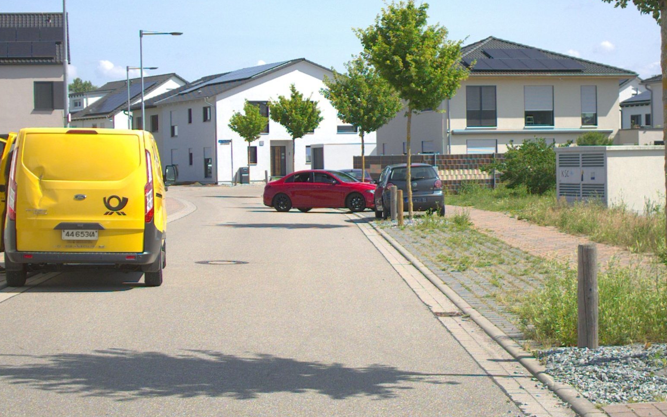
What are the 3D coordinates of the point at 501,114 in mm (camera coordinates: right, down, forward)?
(8583, -4774, 75443)

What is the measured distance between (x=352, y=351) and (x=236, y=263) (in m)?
10.6

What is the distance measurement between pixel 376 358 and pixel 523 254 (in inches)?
468

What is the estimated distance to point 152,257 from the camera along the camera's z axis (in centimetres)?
1781

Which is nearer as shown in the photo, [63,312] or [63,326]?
[63,326]

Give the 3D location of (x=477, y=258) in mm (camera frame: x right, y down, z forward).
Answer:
(2225, 777, 22856)

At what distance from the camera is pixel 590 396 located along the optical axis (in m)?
10.0

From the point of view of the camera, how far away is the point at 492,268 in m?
21.6

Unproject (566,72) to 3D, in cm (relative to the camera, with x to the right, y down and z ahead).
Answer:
(1202, -695, 7606)

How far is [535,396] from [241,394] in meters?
2.03

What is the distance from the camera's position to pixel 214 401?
979 centimetres

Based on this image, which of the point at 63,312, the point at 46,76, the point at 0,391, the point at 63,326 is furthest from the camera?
the point at 46,76

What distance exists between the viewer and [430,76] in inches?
1363

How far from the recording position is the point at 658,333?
12511 millimetres

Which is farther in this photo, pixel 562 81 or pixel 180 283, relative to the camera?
pixel 562 81

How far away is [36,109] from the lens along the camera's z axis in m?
71.1

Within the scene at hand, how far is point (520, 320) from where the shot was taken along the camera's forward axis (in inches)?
586

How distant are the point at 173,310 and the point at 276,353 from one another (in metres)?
3.74

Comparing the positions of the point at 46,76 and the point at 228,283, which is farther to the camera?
the point at 46,76

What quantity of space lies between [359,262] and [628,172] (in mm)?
16735

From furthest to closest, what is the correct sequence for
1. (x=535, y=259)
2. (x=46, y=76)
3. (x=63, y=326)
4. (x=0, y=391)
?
(x=46, y=76), (x=535, y=259), (x=63, y=326), (x=0, y=391)

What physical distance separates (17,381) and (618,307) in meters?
4.96

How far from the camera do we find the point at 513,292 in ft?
58.3
